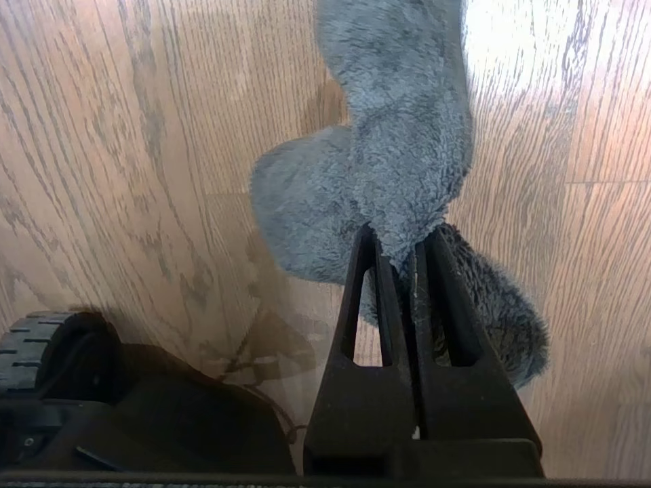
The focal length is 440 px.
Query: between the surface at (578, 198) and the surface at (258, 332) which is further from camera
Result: the surface at (258, 332)
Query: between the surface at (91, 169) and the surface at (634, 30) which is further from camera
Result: the surface at (91, 169)
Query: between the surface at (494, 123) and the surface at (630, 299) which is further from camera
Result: the surface at (630, 299)
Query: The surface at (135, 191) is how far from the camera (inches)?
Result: approximately 18.5 inches
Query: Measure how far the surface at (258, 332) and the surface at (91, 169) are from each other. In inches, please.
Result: approximately 9.9 inches
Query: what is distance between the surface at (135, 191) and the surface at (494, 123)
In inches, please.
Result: approximately 14.7 inches
